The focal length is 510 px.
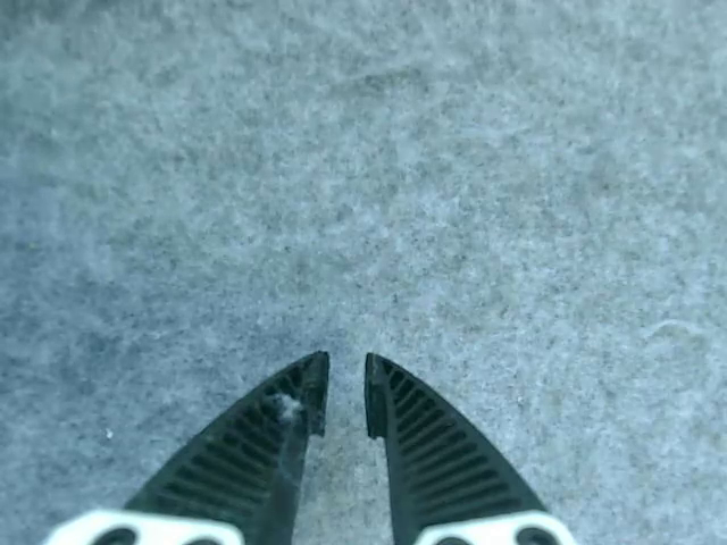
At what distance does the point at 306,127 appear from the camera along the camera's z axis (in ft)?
0.538

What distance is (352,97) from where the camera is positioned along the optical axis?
6.67 inches

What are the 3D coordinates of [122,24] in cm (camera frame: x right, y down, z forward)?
(-7.8, -7.6, 15.8)

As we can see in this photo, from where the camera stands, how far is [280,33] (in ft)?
0.548

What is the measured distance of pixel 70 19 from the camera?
0.155 m

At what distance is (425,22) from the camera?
178 millimetres

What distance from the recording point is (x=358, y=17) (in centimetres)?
17.3

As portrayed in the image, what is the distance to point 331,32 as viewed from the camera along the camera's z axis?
6.72 inches

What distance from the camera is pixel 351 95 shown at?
0.169m

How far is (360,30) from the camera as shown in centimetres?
17.3
